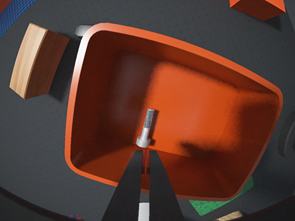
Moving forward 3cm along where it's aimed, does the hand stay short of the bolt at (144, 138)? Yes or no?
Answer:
Yes
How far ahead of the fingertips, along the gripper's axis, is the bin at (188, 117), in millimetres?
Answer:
63mm
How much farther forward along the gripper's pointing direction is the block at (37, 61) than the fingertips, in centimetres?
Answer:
2.7cm
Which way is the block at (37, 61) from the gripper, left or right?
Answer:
Left
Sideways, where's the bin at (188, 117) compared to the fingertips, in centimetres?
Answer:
4.7cm right
